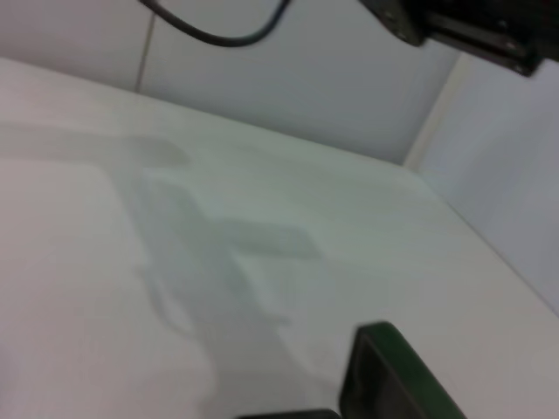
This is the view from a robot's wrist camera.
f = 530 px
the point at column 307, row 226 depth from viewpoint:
0.468 metres
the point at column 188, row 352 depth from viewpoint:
0.288 metres
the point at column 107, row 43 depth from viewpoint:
0.566 metres
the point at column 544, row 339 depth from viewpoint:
0.444 metres
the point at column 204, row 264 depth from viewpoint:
0.362 metres
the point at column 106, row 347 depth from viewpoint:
0.272 metres
